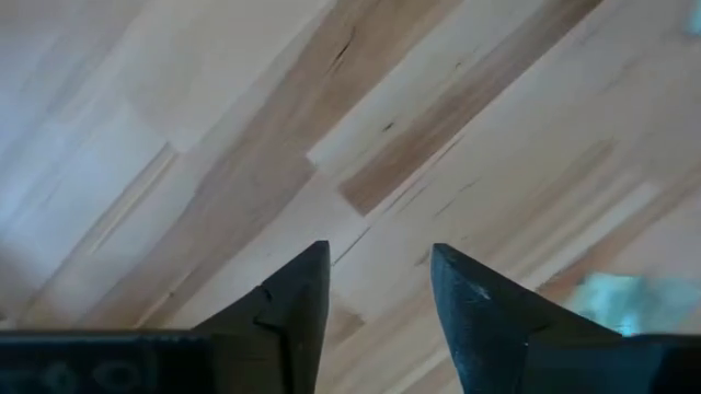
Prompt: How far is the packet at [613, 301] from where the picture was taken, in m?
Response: 0.180

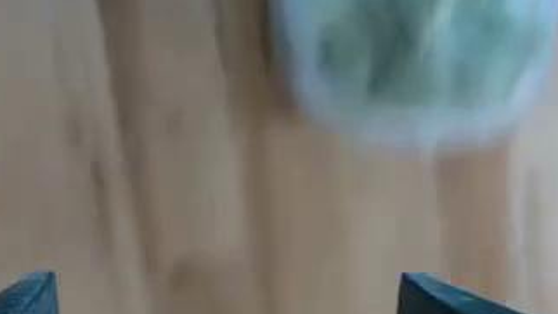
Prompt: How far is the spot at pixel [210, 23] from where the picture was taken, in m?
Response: 0.224

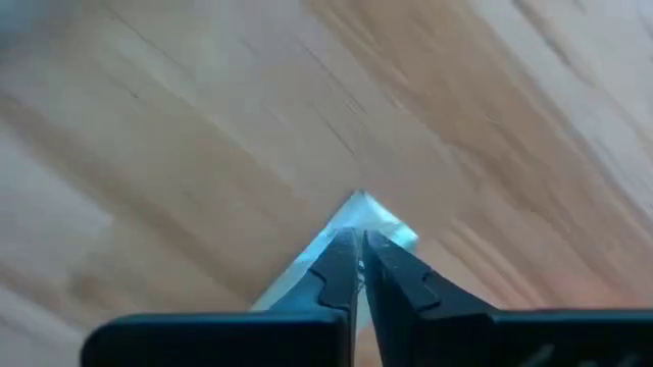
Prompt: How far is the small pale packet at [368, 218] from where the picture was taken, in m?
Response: 0.117

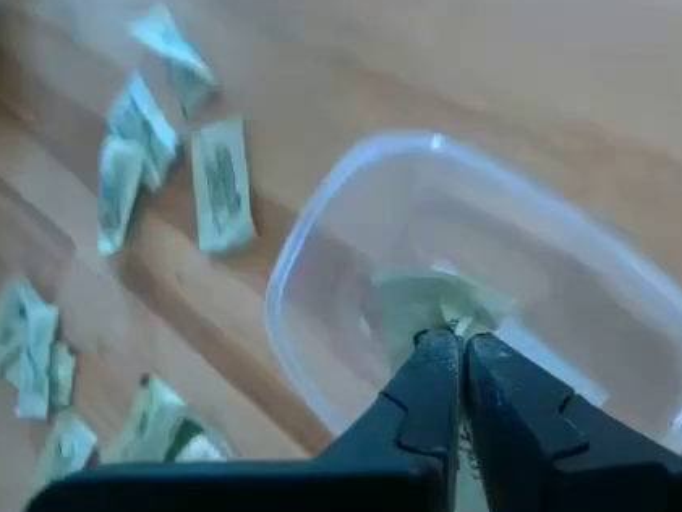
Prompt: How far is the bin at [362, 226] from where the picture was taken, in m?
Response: 0.228

